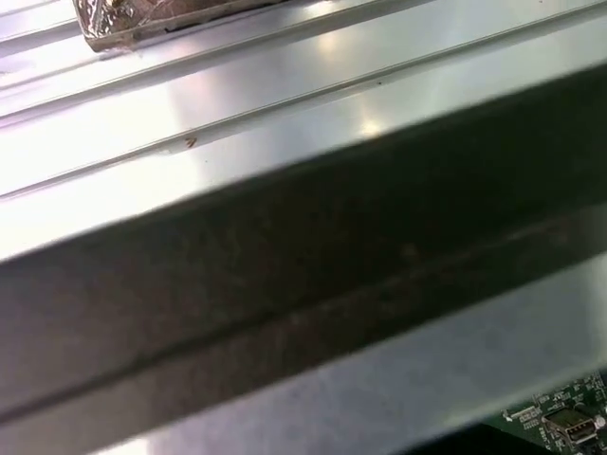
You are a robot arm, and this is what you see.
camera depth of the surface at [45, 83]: 19.9cm
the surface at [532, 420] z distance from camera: 17.4cm
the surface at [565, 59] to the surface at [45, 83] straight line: 29.4cm
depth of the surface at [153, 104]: 20.2cm
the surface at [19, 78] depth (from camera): 19.8cm
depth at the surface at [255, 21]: 21.0cm
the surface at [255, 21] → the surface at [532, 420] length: 25.0cm
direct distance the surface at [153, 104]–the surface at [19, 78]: 7.2cm
